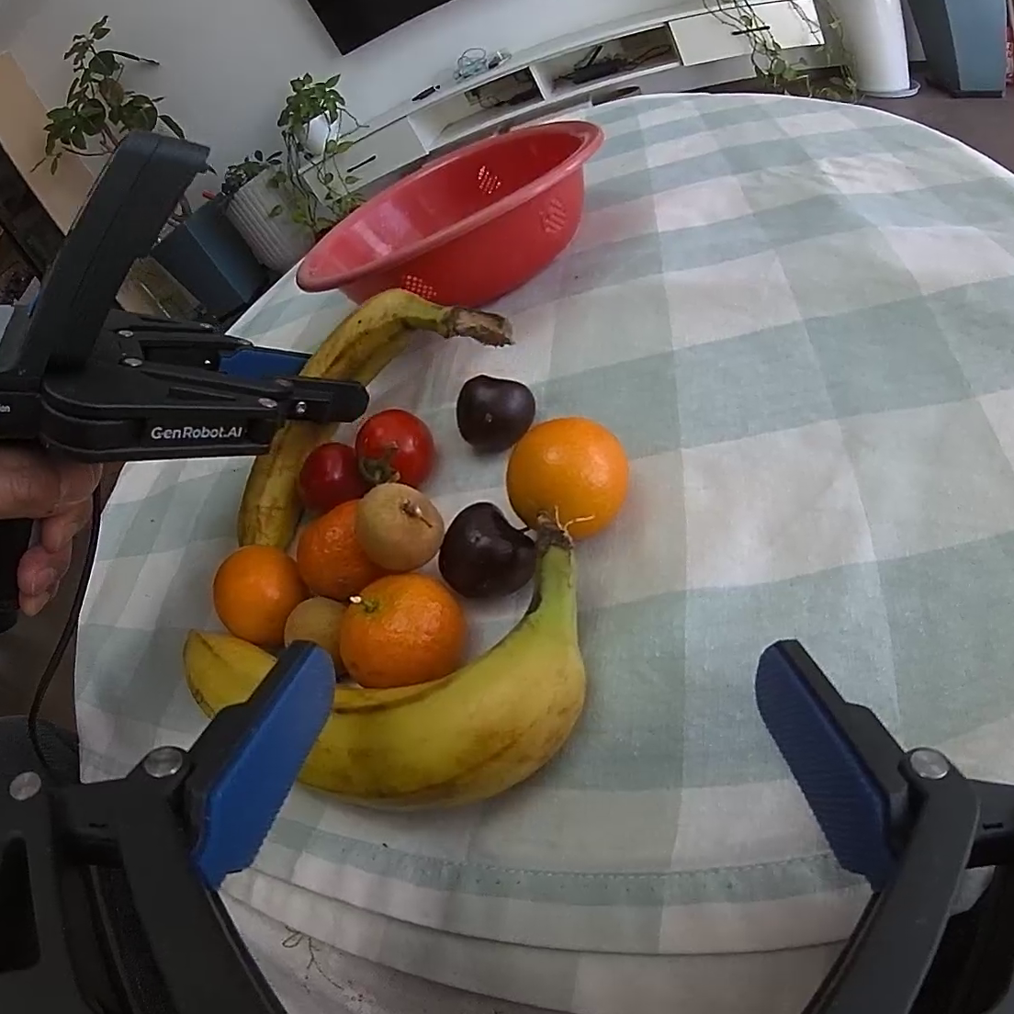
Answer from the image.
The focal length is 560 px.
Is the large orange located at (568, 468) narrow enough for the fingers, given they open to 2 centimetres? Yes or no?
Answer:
No.
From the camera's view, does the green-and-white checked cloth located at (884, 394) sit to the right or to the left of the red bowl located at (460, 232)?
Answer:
right
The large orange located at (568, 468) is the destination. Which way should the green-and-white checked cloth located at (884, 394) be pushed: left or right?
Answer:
left
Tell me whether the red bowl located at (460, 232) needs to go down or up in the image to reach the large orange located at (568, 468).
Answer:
down
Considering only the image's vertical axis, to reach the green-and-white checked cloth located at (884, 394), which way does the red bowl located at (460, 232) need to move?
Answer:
down
